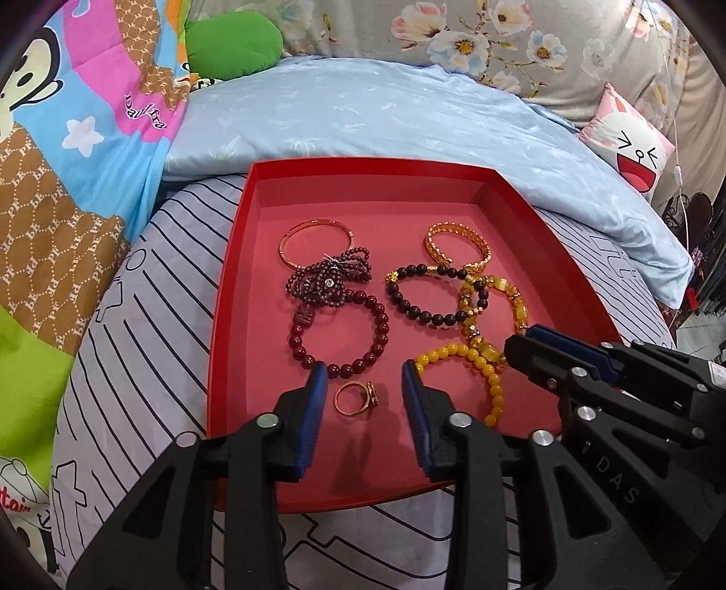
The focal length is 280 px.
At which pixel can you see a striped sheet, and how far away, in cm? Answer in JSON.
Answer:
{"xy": [150, 363], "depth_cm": 14.0}

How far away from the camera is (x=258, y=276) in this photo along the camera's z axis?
7.57 inches

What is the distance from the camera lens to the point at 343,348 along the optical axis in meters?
0.17

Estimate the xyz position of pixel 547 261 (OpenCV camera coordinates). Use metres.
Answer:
(0.155, -0.028, 0.197)

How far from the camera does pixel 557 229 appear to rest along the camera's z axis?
0.926 ft

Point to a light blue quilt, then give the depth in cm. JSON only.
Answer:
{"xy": [363, 118], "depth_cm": 32.6}

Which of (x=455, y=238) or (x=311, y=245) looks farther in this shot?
(x=455, y=238)

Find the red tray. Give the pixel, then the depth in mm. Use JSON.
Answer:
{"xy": [236, 291], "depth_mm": 151}

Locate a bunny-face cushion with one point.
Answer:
(631, 145)

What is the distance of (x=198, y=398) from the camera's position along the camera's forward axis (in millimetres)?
135

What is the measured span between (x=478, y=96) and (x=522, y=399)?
839mm

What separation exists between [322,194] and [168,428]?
22.4 cm

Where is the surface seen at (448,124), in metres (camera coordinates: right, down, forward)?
(0.133, -0.267, 0.365)

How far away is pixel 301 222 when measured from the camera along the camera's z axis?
23.2 cm

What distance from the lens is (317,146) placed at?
10.08 inches

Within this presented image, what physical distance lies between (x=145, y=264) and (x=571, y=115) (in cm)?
132.1

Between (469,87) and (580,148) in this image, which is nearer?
(580,148)

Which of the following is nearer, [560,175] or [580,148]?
[560,175]

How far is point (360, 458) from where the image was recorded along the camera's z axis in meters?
0.13

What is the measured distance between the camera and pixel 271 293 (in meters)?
0.18

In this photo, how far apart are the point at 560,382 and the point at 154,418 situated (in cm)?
21.2
